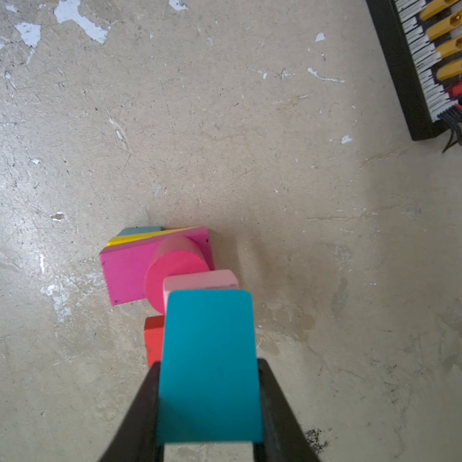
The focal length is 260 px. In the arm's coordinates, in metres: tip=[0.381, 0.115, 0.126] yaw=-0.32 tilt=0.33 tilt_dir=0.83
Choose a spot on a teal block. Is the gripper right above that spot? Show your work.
Teal block: at (208, 360)
Spot straight below the gripper: (200, 378)
Gap right in the image ≈ 0.000 m
Gap up in the image ≈ 0.016 m
Image right, in the arm's axes = (cos(yaw), sin(yaw)) = (cos(-0.32), sin(-0.32)) = (0.949, -0.315)
Image up, in the arm's axes = (-sin(yaw), cos(yaw)) = (0.315, 0.949)
Move = gap right × image right + gap up × image up = 0.000 × (0.949, -0.315) + 0.016 × (0.315, 0.949) = (0.005, 0.015) m
New position = tip + move = (0.381, 0.115) + (0.005, 0.015) = (0.386, 0.130) m
Distance to move = √(0.005² + 0.015²) = 0.016 m
Lined up (within 0.02 m)? 0.016 < 0.02, so yes
